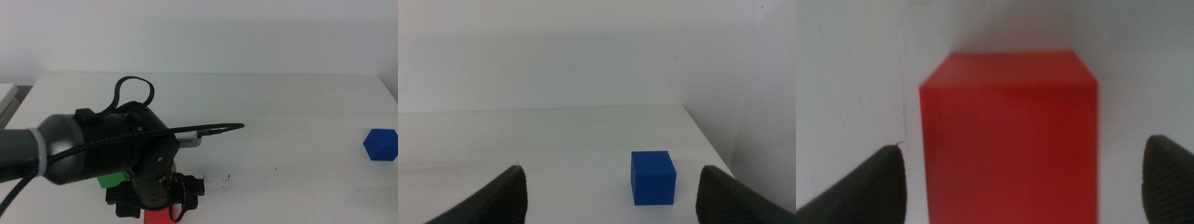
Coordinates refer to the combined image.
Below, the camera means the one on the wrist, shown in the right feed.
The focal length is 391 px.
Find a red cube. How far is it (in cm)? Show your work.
Location: (1008, 138)
Edge pixels: (923, 137), (1097, 137)
Apparent span = 1097 - 923 = 174 px
Real span ≈ 5.4 cm
Distance = focal length × real span / apparent span = 391 × 5.4 / 174 = 12.1 cm
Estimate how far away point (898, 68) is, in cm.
15.5
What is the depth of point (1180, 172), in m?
0.094
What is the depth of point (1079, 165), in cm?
12.0
